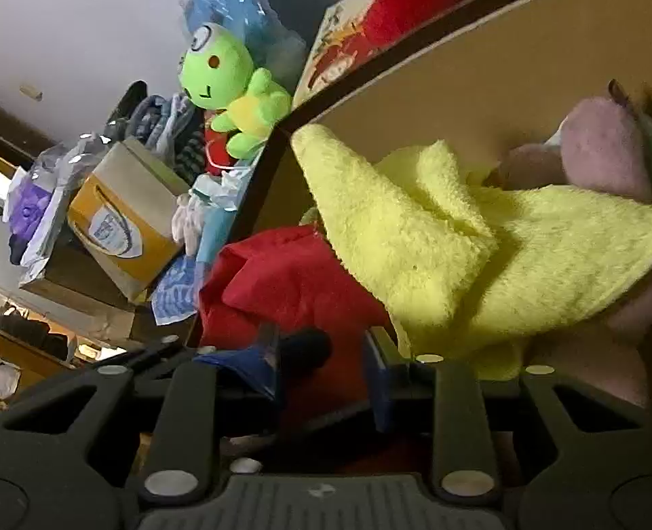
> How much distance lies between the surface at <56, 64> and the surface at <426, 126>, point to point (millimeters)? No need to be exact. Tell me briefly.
Looks like 1220 mm.
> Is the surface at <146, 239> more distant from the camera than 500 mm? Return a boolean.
True
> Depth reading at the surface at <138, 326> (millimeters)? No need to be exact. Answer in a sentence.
The depth is 1028 mm.
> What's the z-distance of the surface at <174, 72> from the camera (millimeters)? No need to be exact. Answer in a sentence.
It's about 1018 mm away.
